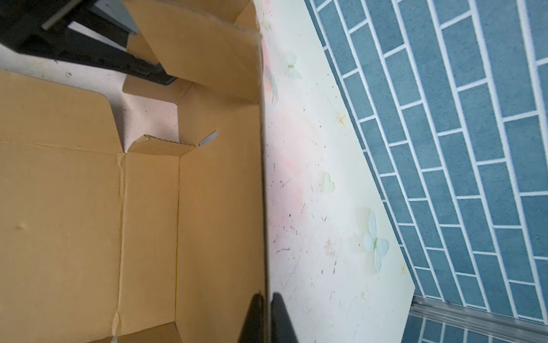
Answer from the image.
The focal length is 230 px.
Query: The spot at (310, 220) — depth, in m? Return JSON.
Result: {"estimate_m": 0.373}
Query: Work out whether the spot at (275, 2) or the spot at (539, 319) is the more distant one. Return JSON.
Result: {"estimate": "spot at (539, 319)"}
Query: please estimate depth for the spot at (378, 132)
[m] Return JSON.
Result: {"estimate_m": 0.492}
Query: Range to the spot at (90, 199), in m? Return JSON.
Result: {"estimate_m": 0.175}
